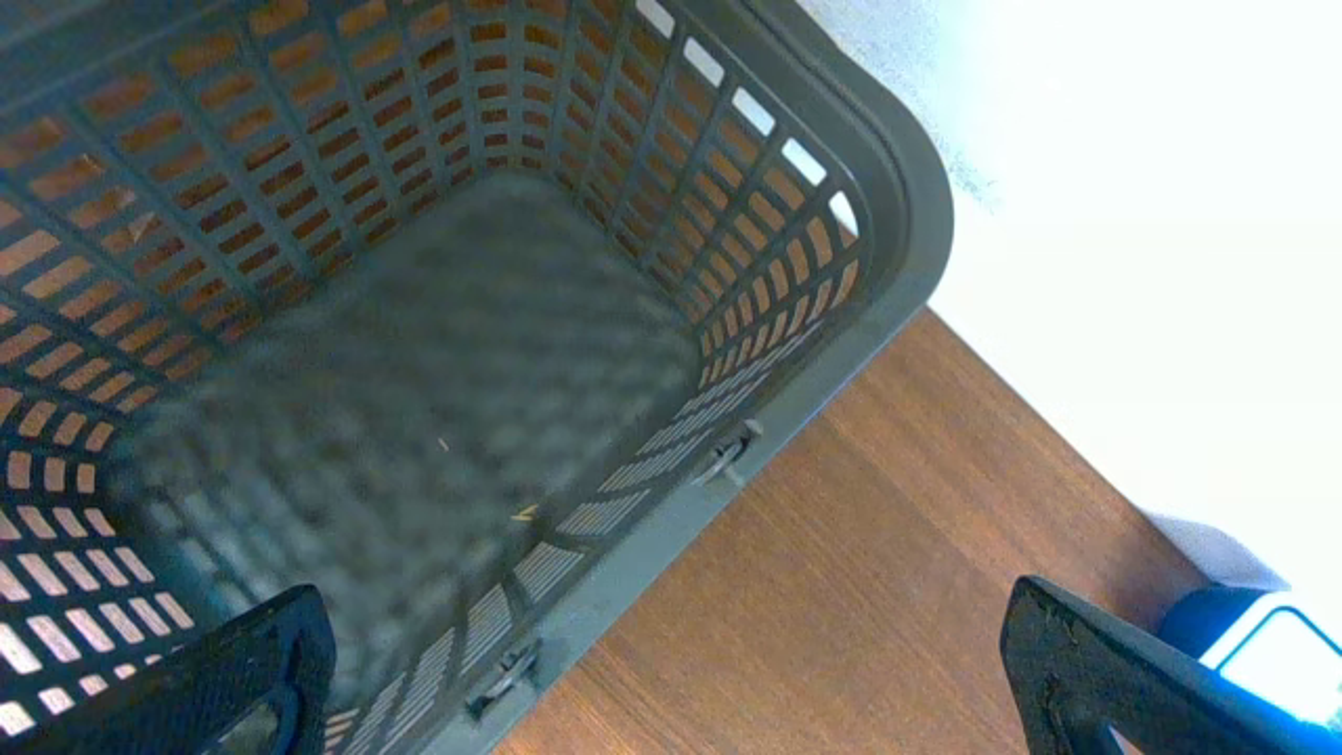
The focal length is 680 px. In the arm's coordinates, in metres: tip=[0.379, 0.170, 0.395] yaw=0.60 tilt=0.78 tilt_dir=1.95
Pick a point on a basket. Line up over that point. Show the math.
Basket: pixel (464, 261)
Spot straight below the gripper: (583, 601)
Error right in the image ~ -0.075 m
Error up in the image ~ 0.229 m
Image right, in the arm's axes = (cos(yaw), sin(yaw)) = (cos(0.60), sin(0.60)) = (0.825, 0.565)
Image up, in the arm's axes = (-sin(yaw), cos(yaw)) = (-0.565, 0.825)
Move = error right * image right + error up * image up = -0.075 * (0.825, 0.565) + 0.229 * (-0.565, 0.825) = (-0.191, 0.147) m
Goal = tip + move = (0.379, 0.170) + (-0.191, 0.147) = (0.188, 0.317) m
Length of the move = sqrt((-0.191)**2 + 0.147**2) = 0.241 m
Lined up to begin with (within 0.02 m)? 0.241 >= 0.02, so no
